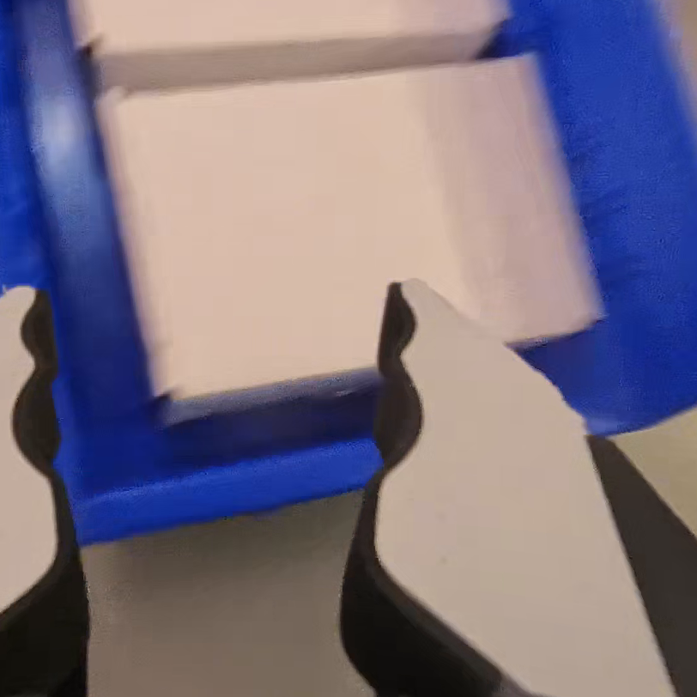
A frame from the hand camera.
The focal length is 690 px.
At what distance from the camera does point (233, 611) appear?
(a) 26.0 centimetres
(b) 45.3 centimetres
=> (a) 26.0 centimetres
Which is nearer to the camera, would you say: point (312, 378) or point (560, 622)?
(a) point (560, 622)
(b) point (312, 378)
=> (a) point (560, 622)
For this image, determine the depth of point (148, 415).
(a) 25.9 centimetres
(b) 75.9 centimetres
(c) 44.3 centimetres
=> (a) 25.9 centimetres
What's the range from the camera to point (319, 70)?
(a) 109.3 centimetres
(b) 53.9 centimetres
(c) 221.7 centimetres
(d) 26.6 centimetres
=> (d) 26.6 centimetres
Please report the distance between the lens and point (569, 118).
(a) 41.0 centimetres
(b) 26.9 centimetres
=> (b) 26.9 centimetres
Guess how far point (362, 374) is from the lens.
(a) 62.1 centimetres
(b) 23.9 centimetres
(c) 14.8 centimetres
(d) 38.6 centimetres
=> (b) 23.9 centimetres
